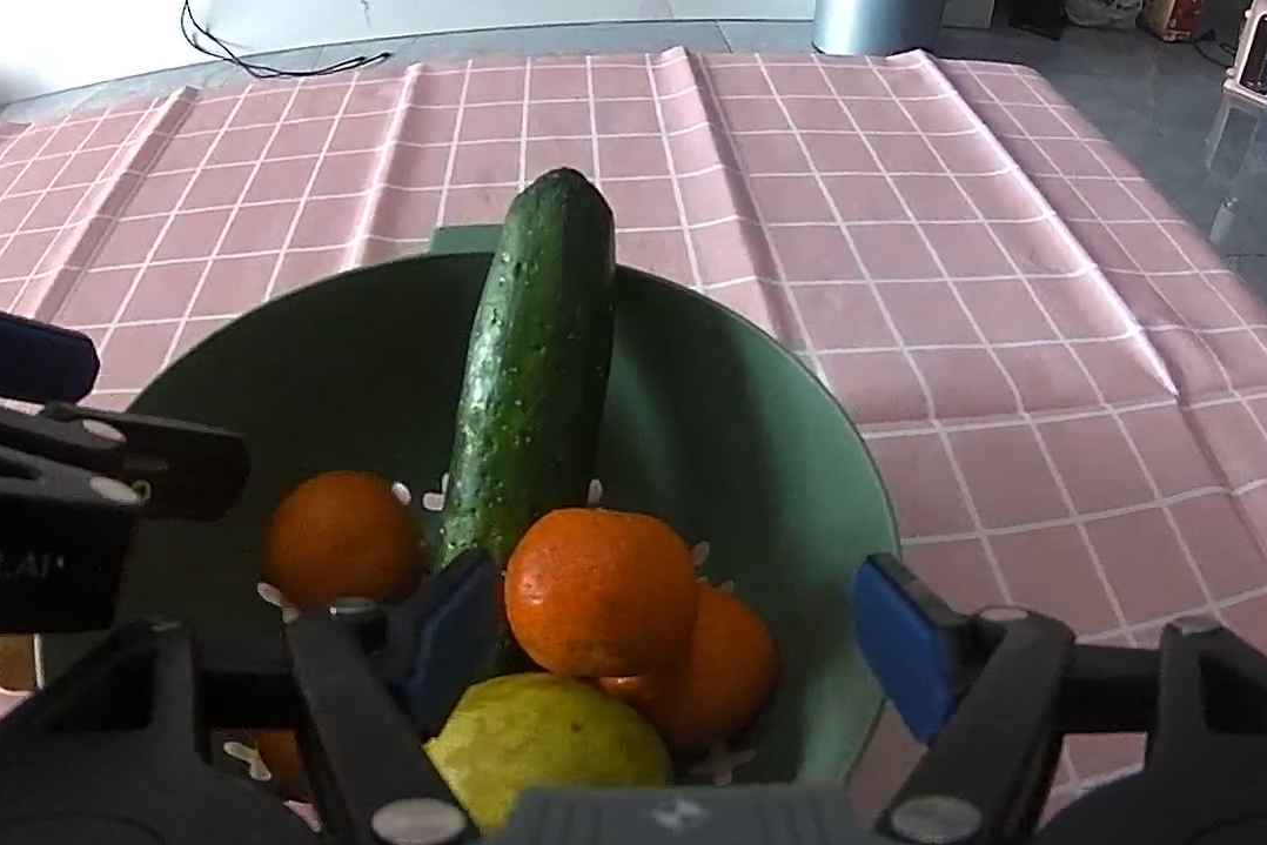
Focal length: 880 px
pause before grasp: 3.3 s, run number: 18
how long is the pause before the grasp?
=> 3.3 s
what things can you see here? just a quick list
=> cucumber, oranges, yellow-green fruit, green bowl, checked tablecloth, gripper parts
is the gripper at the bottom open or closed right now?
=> it's open, with its two blue-padded fingers spread apart.
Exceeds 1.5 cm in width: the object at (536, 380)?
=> yes
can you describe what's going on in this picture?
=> a robot gripper is hovering over a round green bowl of produce sitting on a pink and white checked cloth. another black gripper arm reaches in from the left side. behind the table there's a grey floor with a black cable and a few items in the background.
